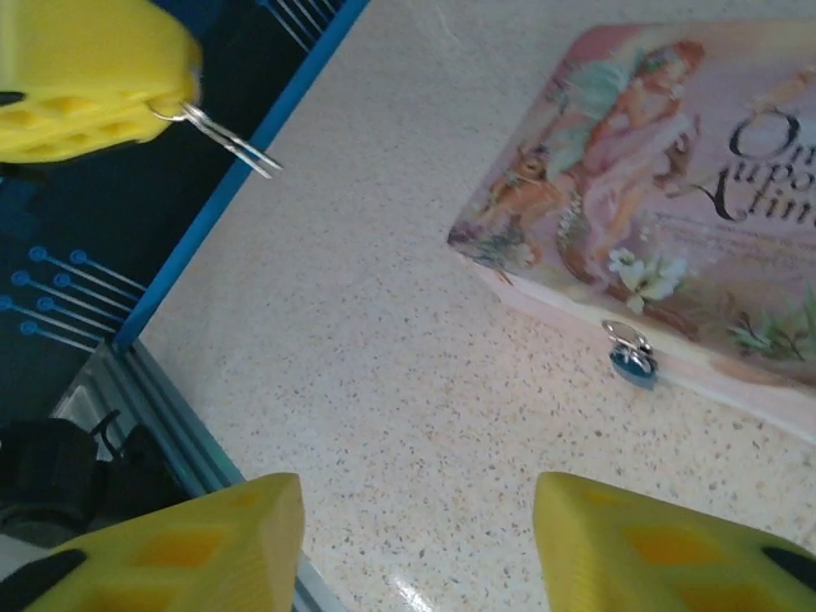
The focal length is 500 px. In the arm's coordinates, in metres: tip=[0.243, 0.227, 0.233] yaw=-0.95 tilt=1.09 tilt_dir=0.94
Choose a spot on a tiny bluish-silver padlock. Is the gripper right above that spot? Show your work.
Tiny bluish-silver padlock: pixel (633, 362)
Spot straight below the gripper: (639, 566)
Gap right in the picture ≈ 0.026 m
Gap up in the picture ≈ 0.091 m
Picture right, in the arm's axes = (cos(yaw), sin(yaw)) = (cos(-0.95), sin(-0.95)) = (0.582, -0.813)
Picture up, in the arm's axes = (-sin(yaw), cos(yaw)) = (0.813, 0.582)
Move = gap right × picture right + gap up × picture up = 0.026 × (0.582, -0.813) + 0.091 × (0.813, 0.582) = (0.089, 0.032) m
Target = tip + move = (0.243, 0.227) + (0.089, 0.032) = (0.332, 0.259) m
Distance to move = √(0.089² + 0.032²) = 0.095 m
Lined up (within 0.02 m)? 0.095 ≥ 0.02, so no
